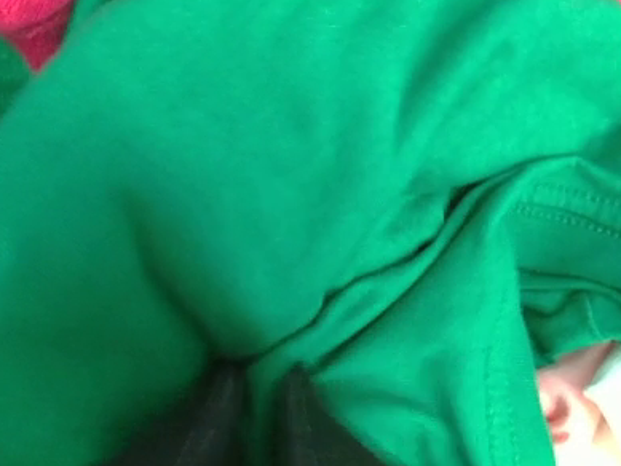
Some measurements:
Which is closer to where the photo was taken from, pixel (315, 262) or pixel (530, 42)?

Pixel (315, 262).

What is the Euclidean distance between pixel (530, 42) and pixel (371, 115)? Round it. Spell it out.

Two inches.

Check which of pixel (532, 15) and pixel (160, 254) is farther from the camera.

Pixel (532, 15).

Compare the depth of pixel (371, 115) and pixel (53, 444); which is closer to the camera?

Pixel (53, 444).

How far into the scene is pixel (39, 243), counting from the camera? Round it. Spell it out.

Four inches.

